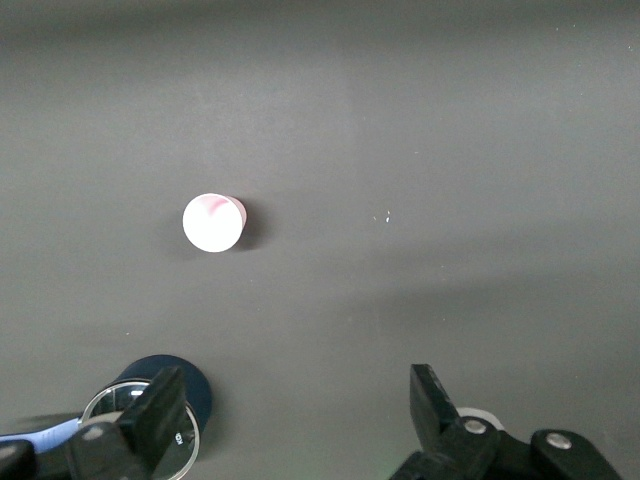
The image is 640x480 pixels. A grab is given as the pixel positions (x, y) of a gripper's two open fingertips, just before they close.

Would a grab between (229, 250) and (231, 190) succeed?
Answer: Yes

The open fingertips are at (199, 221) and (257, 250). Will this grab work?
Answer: No

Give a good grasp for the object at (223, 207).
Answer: [[202, 189], [236, 248]]

